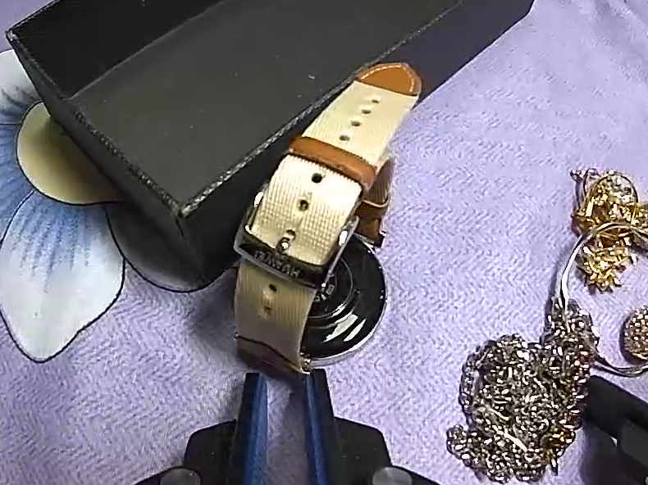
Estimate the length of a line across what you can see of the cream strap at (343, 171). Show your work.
Real size ~ 8.1 cm
Opposite edges: (245, 350), (403, 64)
Apparent size = sqrt((403 - 245)**2 + (350 - 64)**2) = 327 px
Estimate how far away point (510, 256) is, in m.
0.145
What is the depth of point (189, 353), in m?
0.132
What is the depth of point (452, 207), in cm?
15.4
